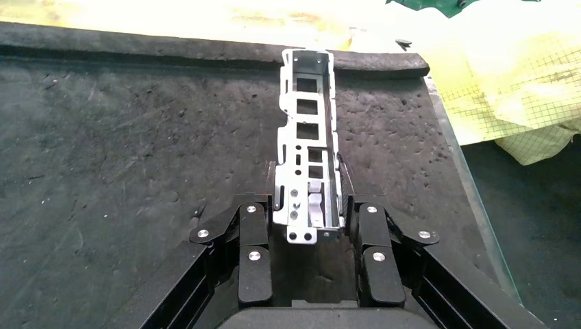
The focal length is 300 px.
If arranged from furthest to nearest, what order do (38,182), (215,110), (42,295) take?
(215,110)
(38,182)
(42,295)

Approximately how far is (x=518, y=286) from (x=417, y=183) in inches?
7.05

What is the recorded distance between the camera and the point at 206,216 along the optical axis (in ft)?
0.54

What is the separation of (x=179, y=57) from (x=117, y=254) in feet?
0.44

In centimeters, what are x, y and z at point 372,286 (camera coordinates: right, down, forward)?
(2.2, 3.2, 8.0)

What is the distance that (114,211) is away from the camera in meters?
0.16

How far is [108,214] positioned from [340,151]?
14.1cm

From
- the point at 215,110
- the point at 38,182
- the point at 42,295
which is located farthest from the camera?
the point at 215,110

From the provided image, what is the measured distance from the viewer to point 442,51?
320mm

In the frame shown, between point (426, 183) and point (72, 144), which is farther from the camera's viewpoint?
point (426, 183)

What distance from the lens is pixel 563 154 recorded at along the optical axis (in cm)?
36.6

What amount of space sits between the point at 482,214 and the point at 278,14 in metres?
0.22

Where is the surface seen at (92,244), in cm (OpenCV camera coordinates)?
(-9.9, 3.8, 14.7)

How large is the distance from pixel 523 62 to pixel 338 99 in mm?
220

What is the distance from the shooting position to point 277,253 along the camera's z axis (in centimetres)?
16.1

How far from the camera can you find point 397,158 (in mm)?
208

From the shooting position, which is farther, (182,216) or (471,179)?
(471,179)

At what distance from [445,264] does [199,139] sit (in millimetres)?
150

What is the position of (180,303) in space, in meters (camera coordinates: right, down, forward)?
(-0.032, 0.038, 0.084)

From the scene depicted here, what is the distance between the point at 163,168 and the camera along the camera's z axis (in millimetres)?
173

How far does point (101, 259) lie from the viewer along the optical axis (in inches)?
5.68

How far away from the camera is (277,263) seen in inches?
6.25
